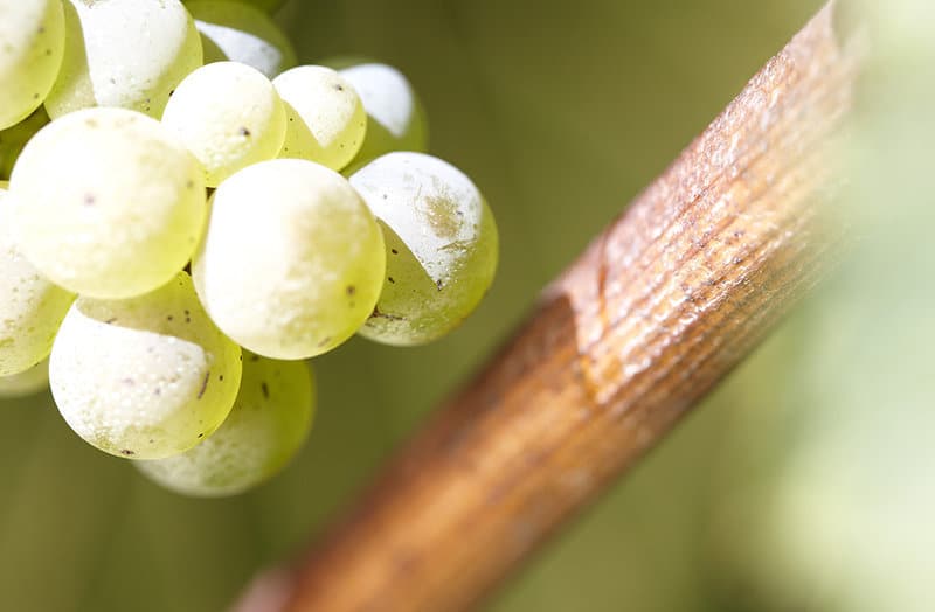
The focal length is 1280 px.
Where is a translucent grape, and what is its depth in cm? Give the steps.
Location: (290, 259)
Edges: (283, 159), (295, 357)
Size in the image = sqrt((295 - 283)**2 + (357 - 159)**2) = 198 px
Real size ~ 1.4 cm
Depth = focal length * real size / size in the image = 1280 * 1.4 / 198 = 9.1 cm
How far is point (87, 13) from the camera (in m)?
0.097
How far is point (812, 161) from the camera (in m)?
0.086
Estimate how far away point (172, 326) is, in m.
0.096
